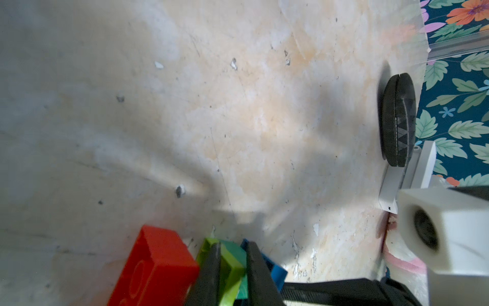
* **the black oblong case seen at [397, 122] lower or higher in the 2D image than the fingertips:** higher
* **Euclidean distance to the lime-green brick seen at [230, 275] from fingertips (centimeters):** 3
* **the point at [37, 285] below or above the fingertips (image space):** below
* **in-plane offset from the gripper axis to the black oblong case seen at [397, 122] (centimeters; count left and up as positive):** -25, +1
